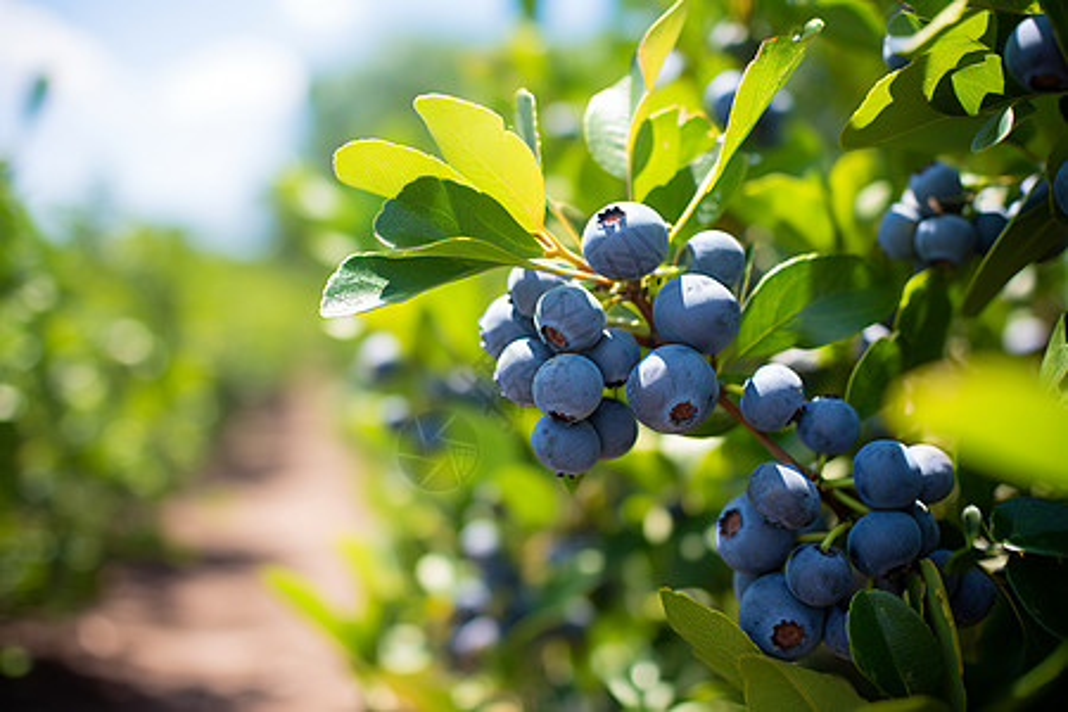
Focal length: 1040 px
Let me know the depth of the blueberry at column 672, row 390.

about 17 cm

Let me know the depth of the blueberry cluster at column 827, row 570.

about 18 cm

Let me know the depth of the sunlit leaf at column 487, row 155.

about 19 cm

